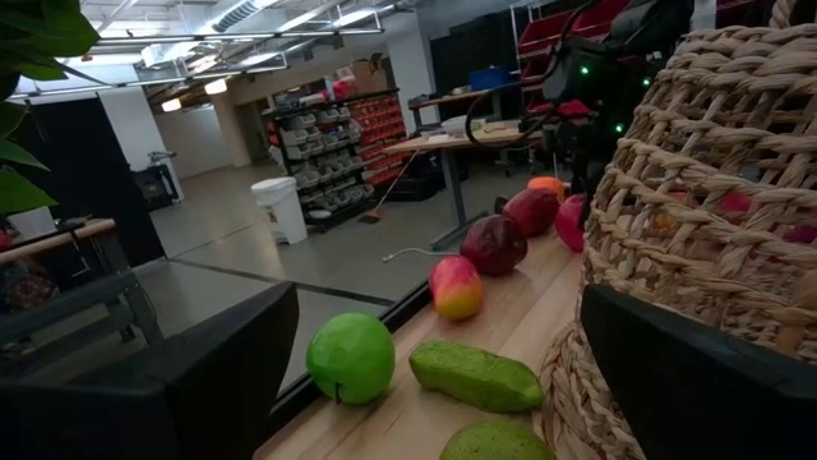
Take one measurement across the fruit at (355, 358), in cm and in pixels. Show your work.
Physical size ≈ 8.0 cm
Opposite edges: (307, 358), (393, 358)
Apparent size = 393 - 307 = 86 px
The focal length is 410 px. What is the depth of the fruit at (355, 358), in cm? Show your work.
Distance = focal length × physical size / apparent size = 410 × 8.0 / 86 = 38.1 cm
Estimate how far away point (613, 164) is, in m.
0.253
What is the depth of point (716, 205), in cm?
17.3
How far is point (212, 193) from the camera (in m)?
5.517
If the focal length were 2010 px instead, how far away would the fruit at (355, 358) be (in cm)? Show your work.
Distance = focal length × physical size / apparent size = 2010 × 8.0 / 86 = 187.0 cm
